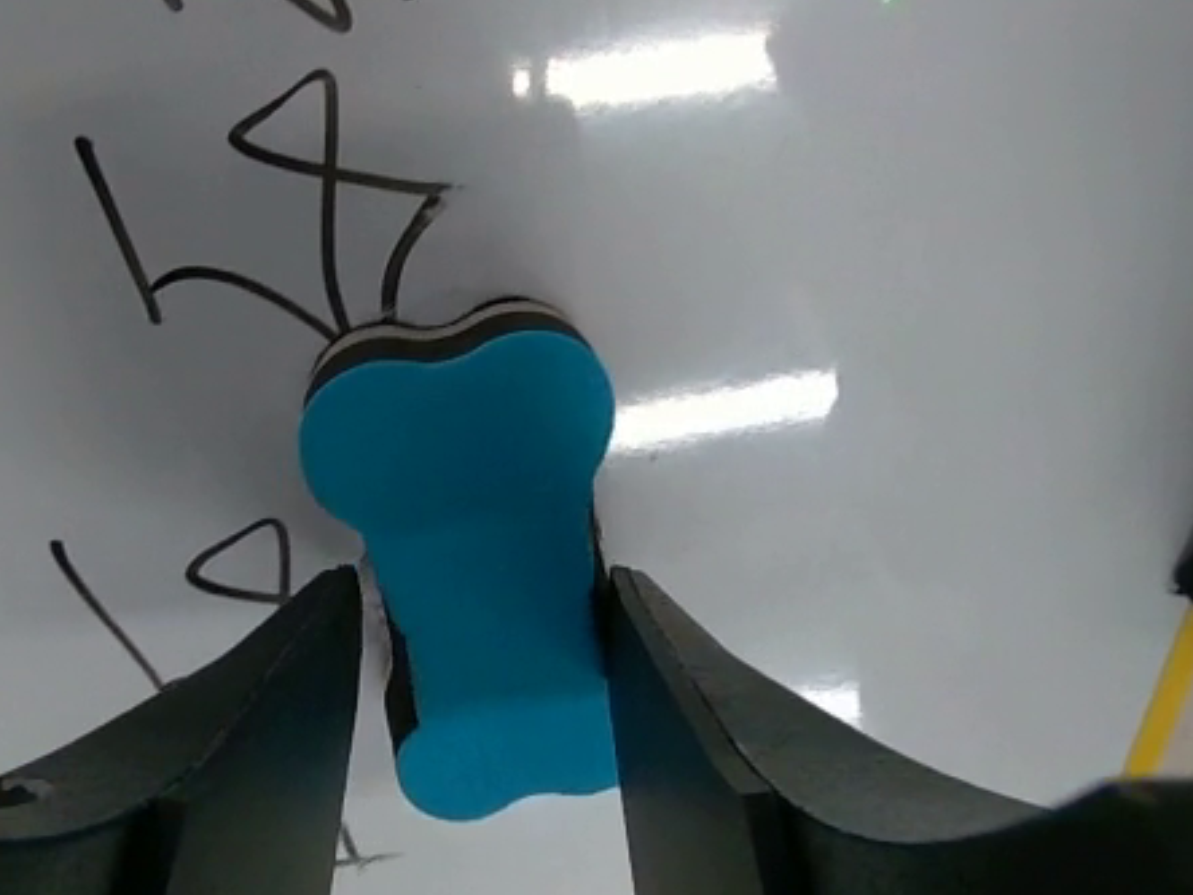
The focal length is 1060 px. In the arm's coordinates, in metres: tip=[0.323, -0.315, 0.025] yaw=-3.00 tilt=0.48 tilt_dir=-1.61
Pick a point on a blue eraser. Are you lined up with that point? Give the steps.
Blue eraser: pixel (452, 439)
Where the gripper would land: (481, 592)
Offset right in the image ≈ -0.004 m
Offset up in the image ≈ 0.028 m
Image right, in the arm's axes = (cos(yaw), sin(yaw)) = (cos(-3.00), sin(-3.00)) = (-0.990, -0.141)
Image up, in the arm's axes = (-sin(yaw), cos(yaw)) = (0.141, -0.990)
Move = offset right × image right + offset up × image up = -0.004 × (-0.990, -0.141) + 0.028 × (0.141, -0.990) = (0.008, -0.027) m
Goal = tip + move = (0.323, -0.315) + (0.008, -0.027) = (0.331, -0.342) m
Distance to move = √(0.008² + (-0.027)²) = 0.028 m
Lined up (within 0.02 m)? 0.028 ≥ 0.02, so no
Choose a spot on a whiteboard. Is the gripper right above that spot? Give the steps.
Whiteboard: pixel (912, 138)
Where the gripper would land: (481, 592)
Offset right in the image ≈ 0.059 m
Offset up in the image ≈ 0.060 m
Image right, in the arm's axes = (cos(yaw), sin(yaw)) = (cos(-3.00), sin(-3.00)) = (-0.990, -0.141)
Image up, in the arm's axes = (-sin(yaw), cos(yaw)) = (0.141, -0.990)
Move = offset right × image right + offset up × image up = 0.059 × (-0.990, -0.141) + 0.060 × (0.141, -0.990) = (-0.050, -0.068) m
Goal = tip + move = (0.323, -0.315) + (-0.050, -0.068) = (0.273, -0.383) m
Distance to move = √((-0.050)² + (-0.068)²) = 0.084 m
Lined up (within 0.02 m)? 0.084 ≥ 0.02, so no
